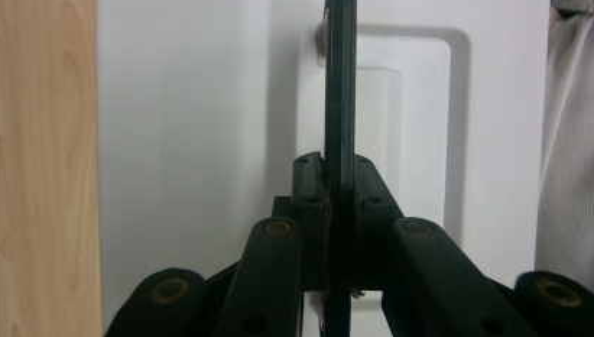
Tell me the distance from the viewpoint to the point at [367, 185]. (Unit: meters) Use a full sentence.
Looking through the camera, the point at [367, 185] is about 0.089 m away.

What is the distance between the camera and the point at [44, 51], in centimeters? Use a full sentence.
Along the camera's viewing axis, the point at [44, 51] is 27.1 cm out.

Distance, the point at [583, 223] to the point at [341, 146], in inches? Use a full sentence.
The segment joining the point at [583, 223] and the point at [341, 146] has a length of 12.8 in.

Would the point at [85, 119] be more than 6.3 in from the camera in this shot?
yes

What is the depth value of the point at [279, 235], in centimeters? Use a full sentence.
From the viewpoint of this photo, the point at [279, 235] is 7.2 cm away.

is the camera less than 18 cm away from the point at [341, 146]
yes

